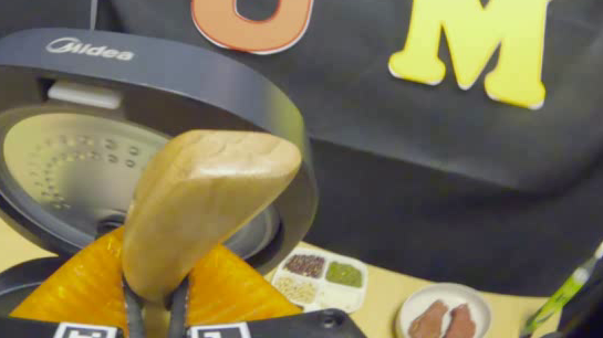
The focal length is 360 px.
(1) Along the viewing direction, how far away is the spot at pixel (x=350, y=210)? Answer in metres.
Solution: I'd estimate 0.769 m.
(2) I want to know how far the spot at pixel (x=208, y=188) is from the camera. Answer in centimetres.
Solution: I'd estimate 7.9 cm.
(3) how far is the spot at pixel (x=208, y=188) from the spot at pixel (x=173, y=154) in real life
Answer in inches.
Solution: It comes to 0.6 in.
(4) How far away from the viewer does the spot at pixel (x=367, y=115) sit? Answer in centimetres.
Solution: 70.7 cm.
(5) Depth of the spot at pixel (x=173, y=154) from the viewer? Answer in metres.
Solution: About 0.083 m.
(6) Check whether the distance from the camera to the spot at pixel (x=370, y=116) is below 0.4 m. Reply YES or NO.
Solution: NO
